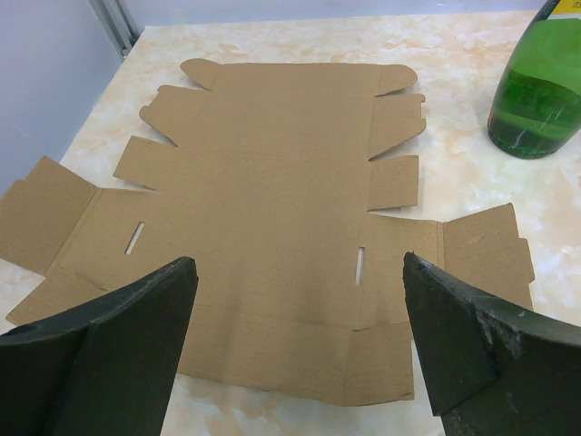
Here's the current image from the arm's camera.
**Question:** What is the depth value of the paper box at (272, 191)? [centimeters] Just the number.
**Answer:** 29.2

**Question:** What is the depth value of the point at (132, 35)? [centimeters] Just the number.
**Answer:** 49.2

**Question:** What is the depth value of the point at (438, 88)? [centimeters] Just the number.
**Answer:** 34.7

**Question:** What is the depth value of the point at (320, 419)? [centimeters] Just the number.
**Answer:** 19.7

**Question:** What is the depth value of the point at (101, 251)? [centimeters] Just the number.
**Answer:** 27.3

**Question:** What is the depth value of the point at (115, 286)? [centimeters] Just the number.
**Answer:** 25.4

